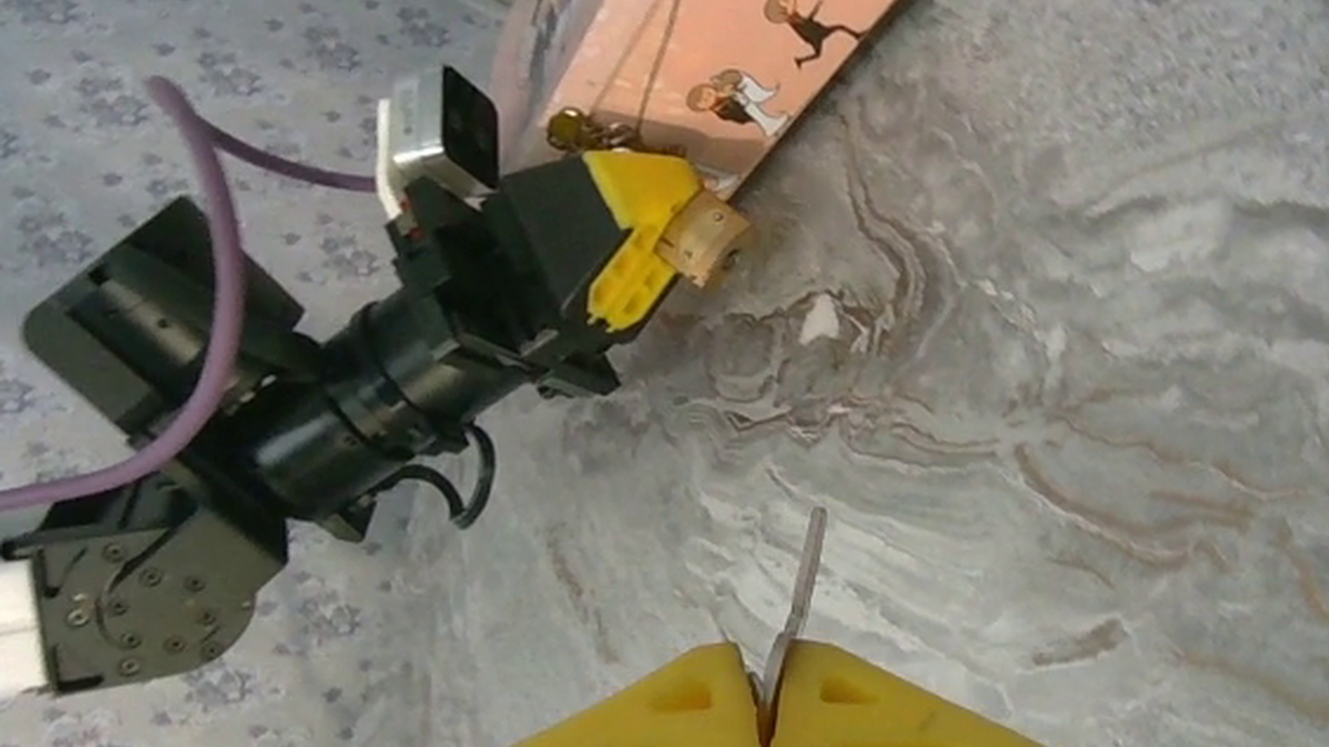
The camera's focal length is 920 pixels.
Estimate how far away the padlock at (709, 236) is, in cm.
33.4
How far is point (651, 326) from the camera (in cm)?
43.6
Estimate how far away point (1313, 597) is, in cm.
15.9
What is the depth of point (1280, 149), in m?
0.19
